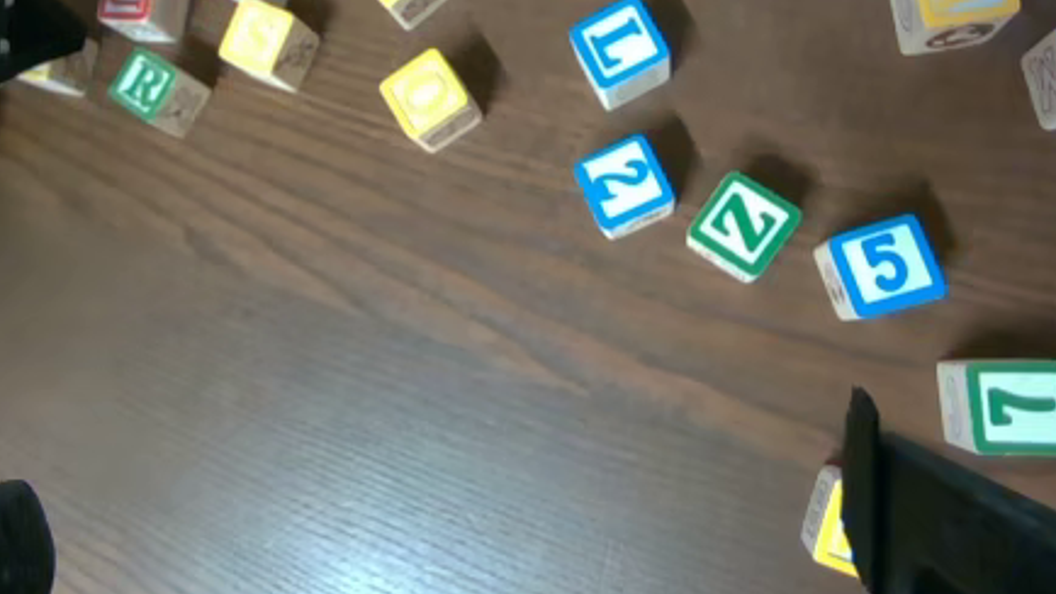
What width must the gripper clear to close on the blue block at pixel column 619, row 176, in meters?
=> 0.030
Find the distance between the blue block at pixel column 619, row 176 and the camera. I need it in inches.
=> 11.9
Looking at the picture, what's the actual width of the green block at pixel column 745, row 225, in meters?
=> 0.031
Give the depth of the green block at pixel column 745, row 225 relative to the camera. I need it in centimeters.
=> 28.7
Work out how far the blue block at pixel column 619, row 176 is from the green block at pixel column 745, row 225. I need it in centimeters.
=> 4.9
